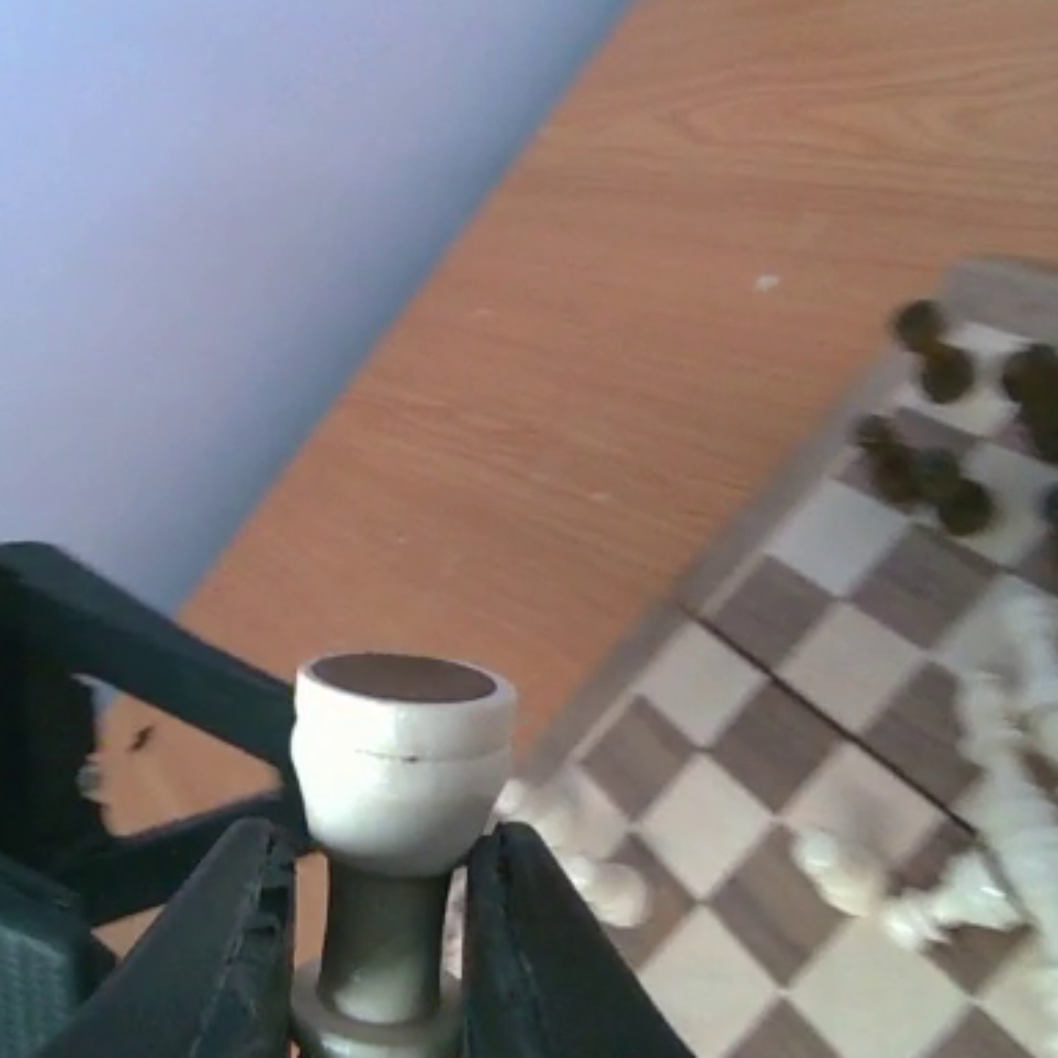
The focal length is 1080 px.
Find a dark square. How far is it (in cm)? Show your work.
Position in the image: (776, 740)
Opposite edges: (740, 782), (808, 706)
Size in the image = √((808 - 740)² + (782 - 706)²) = 102 px
Actual size ≈ 2.8 cm
Depth = focal length × actual size / size in the image = 1080 × 2.8 / 102 = 29.6 cm
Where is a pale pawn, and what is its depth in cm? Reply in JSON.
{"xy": [1056, 699], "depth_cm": 23.7}
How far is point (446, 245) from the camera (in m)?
0.674
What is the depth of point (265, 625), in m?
0.533
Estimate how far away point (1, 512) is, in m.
0.593
